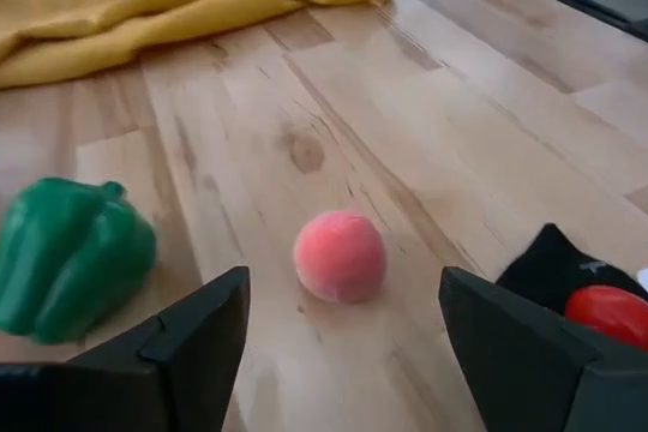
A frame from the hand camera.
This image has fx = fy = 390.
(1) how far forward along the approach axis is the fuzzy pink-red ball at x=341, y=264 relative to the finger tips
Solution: 2.1 cm
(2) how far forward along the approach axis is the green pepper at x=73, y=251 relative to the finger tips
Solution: 1.2 cm
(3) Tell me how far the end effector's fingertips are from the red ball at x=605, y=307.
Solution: 7.8 cm
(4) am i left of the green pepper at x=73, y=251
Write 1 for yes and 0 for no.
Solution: 0
